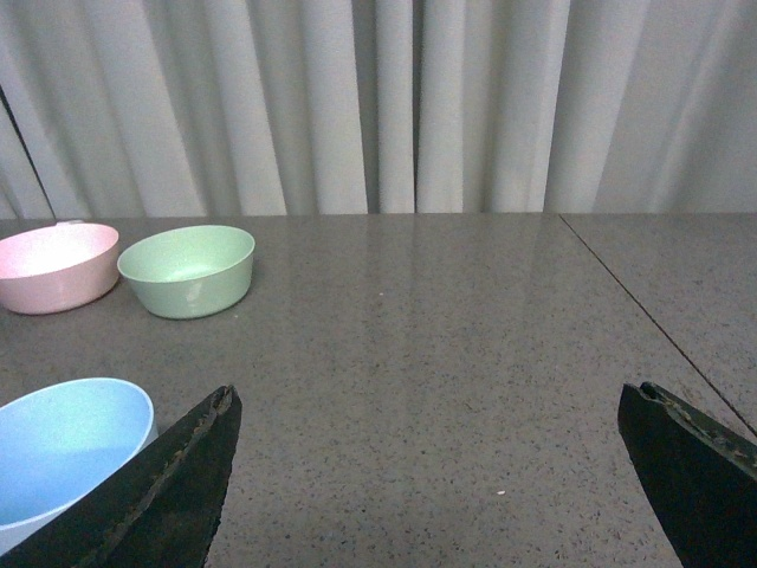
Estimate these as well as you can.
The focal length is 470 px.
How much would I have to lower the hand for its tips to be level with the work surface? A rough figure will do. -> The tips are 15 cm up.
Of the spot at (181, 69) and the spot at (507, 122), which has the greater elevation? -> It's the spot at (181, 69).
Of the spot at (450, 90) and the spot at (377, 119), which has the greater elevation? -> The spot at (450, 90) is higher.
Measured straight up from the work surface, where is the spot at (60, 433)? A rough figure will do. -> It's 6 cm up.
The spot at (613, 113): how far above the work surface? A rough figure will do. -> Its height is 13 cm.
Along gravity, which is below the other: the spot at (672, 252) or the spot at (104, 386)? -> The spot at (672, 252) is lower.
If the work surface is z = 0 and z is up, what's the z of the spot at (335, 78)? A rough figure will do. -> It's 17 cm up.
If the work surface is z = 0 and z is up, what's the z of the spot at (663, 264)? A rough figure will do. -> Its height is 0 cm.
